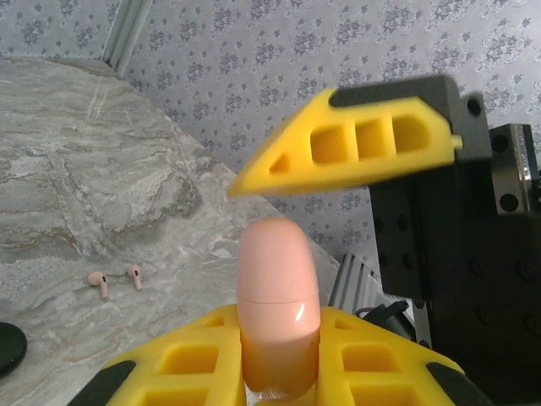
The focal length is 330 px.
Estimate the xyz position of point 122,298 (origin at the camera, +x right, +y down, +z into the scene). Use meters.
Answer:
(-0.177, 0.110, 0.384)

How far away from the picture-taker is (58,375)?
297 millimetres

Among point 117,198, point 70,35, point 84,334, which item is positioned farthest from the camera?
point 70,35

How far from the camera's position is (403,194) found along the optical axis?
0.448ft

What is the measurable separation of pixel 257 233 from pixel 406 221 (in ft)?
0.267

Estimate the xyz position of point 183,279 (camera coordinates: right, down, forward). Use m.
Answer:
(-0.125, 0.104, 0.455)

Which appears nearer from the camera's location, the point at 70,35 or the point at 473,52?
the point at 473,52

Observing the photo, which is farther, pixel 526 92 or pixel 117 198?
pixel 526 92

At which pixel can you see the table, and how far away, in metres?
(76,177), 0.469 metres

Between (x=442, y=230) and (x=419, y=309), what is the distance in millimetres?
39

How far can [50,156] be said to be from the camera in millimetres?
467

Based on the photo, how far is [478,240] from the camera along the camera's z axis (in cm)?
11.0

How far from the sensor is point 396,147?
103 mm

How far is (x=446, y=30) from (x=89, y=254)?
674 millimetres

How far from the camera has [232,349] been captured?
0.219 ft

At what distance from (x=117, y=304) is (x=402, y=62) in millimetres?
621

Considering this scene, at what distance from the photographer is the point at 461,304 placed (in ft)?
0.389

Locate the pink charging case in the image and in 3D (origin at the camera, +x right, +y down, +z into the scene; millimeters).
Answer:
(279, 271), at (1, 15, 76)

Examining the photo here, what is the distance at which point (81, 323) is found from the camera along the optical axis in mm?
339
